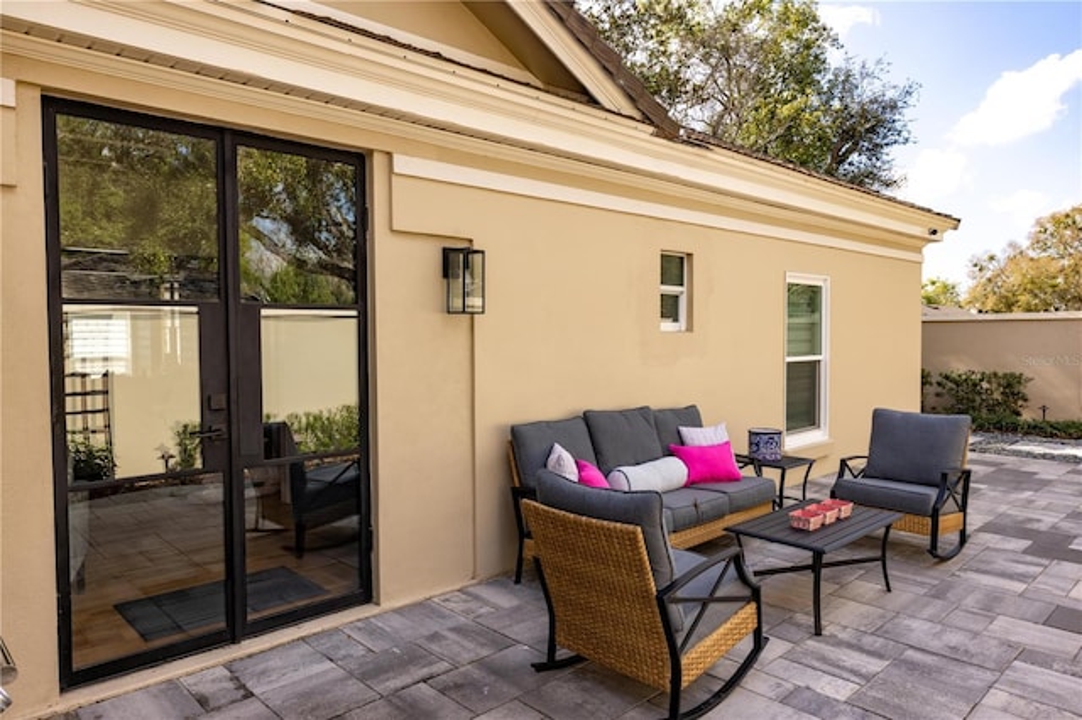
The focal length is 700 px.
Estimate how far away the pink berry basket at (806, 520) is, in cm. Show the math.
Edge pixels: (789, 518), (824, 518)
Actual size: about 22.5 cm
Size in the image = 824 - 789 = 35 px
Depth = focal length * actual size / size in the image = 700 * 22.5 / 35 = 450.0 cm
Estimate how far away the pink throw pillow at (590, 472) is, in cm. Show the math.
Edge pixels: (576, 460), (609, 487)
Actual size: about 30.7 cm
Size in the image = sqrt((609 - 576)^2 + (487 - 460)^2) = 43 px
Depth = focal length * actual size / size in the image = 700 * 30.7 / 43 = 499.8 cm
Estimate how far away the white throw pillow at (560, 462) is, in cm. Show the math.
Edge pixels: (546, 460), (578, 475)
Actual size: about 25.1 cm
Size in the image = sqrt((578 - 546)^2 + (475 - 460)^2) = 35 px
Depth = focal length * actual size / size in the image = 700 * 25.1 / 35 = 502.0 cm
